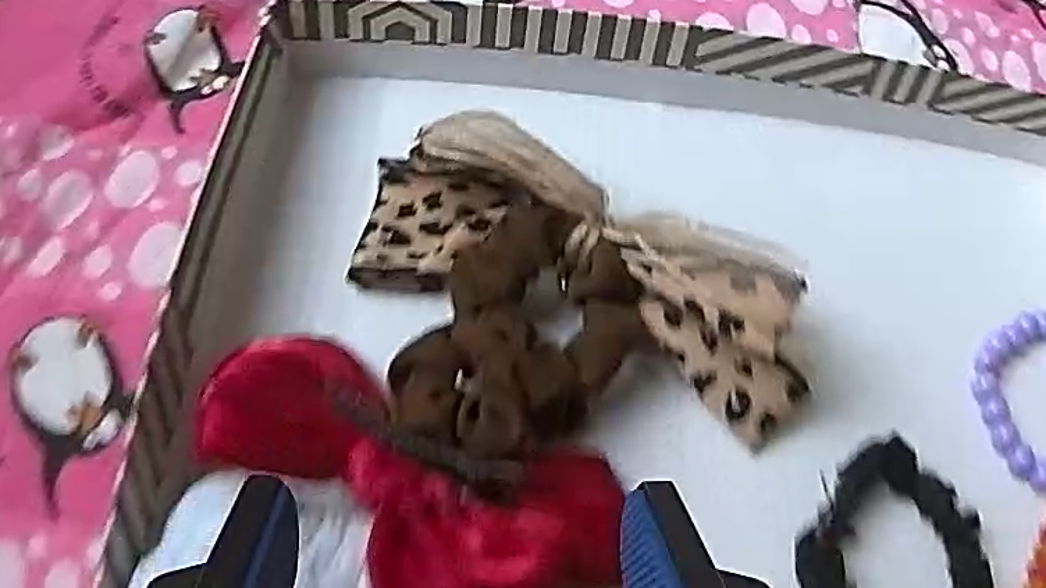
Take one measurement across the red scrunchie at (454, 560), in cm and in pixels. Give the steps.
True size ≈ 8.9 cm
Edge pixels: (195, 421), (576, 586)
Apparent size = √((576 − 195)² + (586 − 421)²) = 415 px
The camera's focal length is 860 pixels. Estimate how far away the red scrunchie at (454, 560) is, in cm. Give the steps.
Distance = focal length × true size / apparent size = 860 × 8.9 / 415 = 18.4 cm
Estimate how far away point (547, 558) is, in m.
0.17
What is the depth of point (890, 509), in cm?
21.5
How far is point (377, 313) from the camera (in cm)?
24.7
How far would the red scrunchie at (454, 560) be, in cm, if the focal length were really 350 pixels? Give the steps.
Distance = focal length × true size / apparent size = 350 × 8.9 / 415 = 7.5 cm
